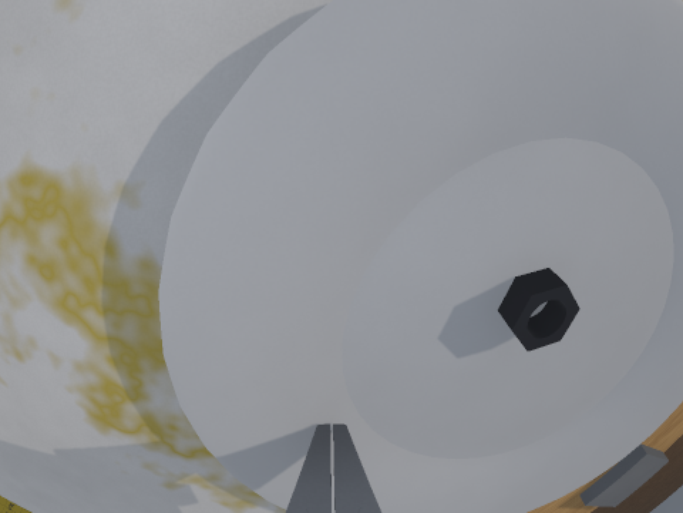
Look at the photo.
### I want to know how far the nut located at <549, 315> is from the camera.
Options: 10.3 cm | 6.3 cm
10.3 cm

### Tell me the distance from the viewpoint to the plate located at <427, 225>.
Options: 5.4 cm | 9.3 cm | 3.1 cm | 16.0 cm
9.3 cm

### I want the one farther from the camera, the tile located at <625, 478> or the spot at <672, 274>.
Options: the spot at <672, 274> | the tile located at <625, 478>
the tile located at <625, 478>

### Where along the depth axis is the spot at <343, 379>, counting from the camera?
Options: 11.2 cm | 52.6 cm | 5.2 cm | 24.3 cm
11.2 cm

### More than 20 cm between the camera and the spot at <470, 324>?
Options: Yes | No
No

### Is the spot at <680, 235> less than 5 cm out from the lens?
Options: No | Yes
No

